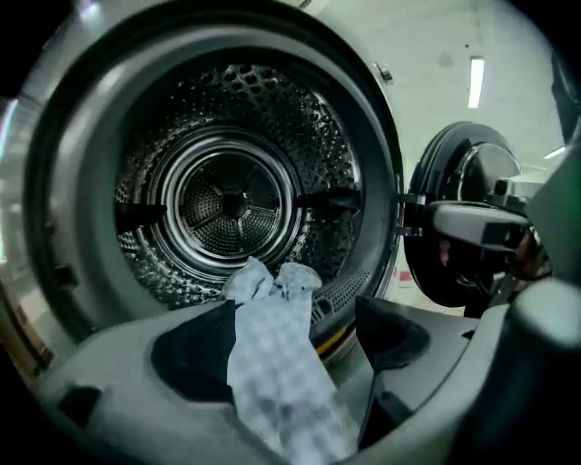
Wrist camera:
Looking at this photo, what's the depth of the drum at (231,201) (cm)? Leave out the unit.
48
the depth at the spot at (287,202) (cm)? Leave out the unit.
60
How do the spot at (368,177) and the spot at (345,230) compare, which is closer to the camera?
spot at (368,177)
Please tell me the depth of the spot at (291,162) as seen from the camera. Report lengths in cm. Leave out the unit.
54
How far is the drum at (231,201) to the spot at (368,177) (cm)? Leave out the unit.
45
